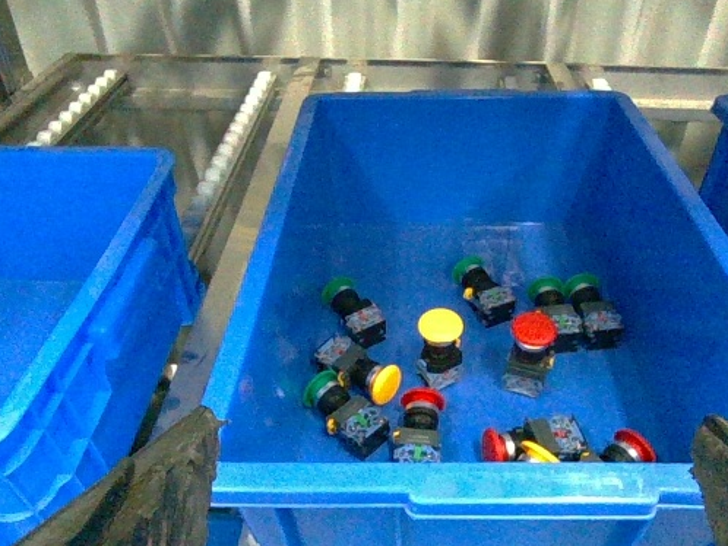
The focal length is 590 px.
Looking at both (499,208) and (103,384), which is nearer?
(103,384)

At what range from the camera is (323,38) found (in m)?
1.071

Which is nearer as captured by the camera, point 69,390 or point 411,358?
point 69,390

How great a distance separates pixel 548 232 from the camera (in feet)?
2.469

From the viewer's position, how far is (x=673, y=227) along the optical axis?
0.490 meters

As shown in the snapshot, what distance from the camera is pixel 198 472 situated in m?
0.091

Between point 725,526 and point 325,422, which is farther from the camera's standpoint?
point 325,422

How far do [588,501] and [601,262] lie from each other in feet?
1.428

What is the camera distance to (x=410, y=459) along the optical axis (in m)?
0.456

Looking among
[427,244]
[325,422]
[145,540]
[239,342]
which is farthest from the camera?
[427,244]

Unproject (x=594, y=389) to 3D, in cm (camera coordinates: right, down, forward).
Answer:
(21.9, 11.0, 53.7)

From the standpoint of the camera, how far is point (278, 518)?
32.3 centimetres

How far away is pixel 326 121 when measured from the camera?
28.20 inches

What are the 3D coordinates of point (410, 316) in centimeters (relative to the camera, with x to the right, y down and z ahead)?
(5.0, 4.7, 62.5)

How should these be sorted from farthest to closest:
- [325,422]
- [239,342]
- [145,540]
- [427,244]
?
[427,244]
[325,422]
[239,342]
[145,540]

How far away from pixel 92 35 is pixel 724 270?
109.9 centimetres

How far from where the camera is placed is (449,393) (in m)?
0.542

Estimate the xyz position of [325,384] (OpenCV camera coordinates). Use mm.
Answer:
(-34, 100, 521)

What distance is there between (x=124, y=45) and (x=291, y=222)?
0.780 m

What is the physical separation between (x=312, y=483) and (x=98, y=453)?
0.207 m

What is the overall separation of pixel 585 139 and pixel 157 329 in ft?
1.690

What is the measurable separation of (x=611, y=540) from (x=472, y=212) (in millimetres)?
478

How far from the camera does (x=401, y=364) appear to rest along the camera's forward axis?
568 mm
